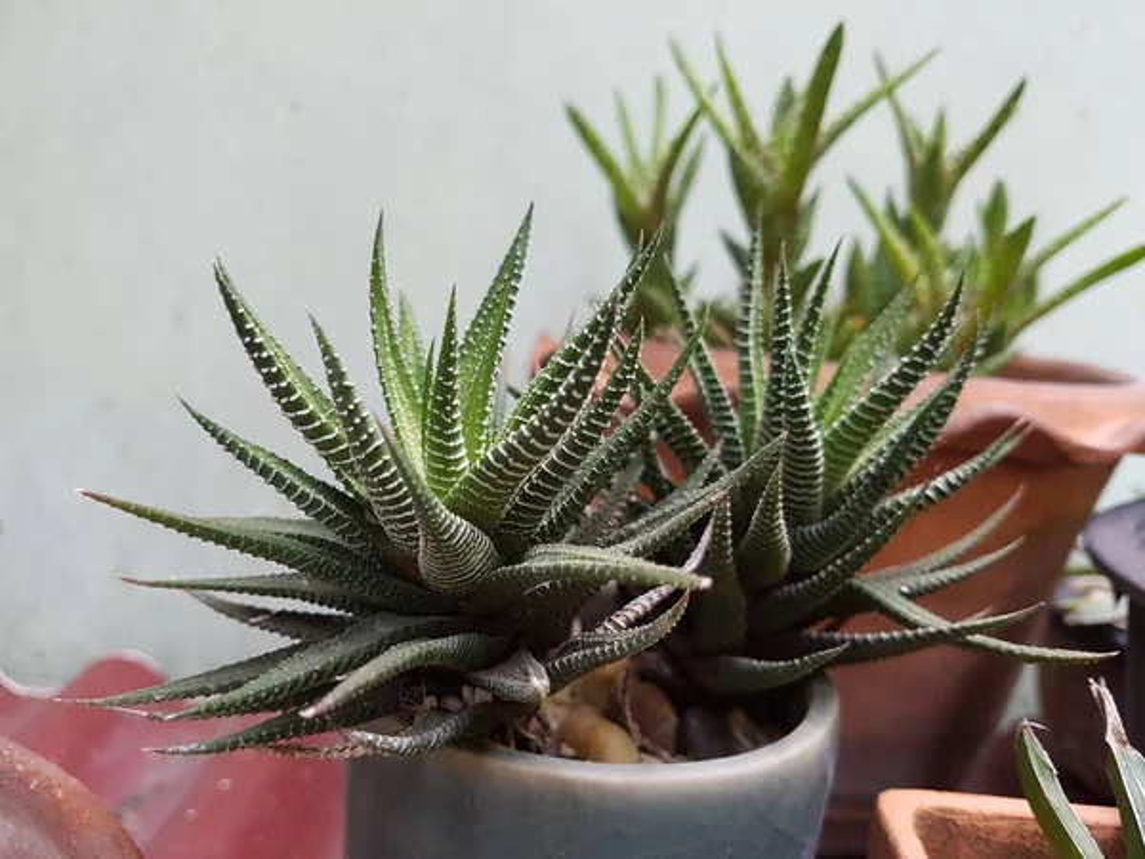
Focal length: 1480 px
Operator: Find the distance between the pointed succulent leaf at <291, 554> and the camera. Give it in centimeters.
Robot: It's 27.2 cm away.
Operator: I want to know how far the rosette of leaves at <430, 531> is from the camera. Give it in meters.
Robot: It's about 0.250 m away.
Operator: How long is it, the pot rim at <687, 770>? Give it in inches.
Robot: I'd put the pot rim at <687, 770> at 3.5 in.
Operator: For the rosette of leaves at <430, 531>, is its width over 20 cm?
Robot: No.
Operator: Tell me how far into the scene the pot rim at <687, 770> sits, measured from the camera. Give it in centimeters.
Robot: Around 27.1 cm.
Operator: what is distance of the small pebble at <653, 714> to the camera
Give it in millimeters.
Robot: Estimated at 321 mm.
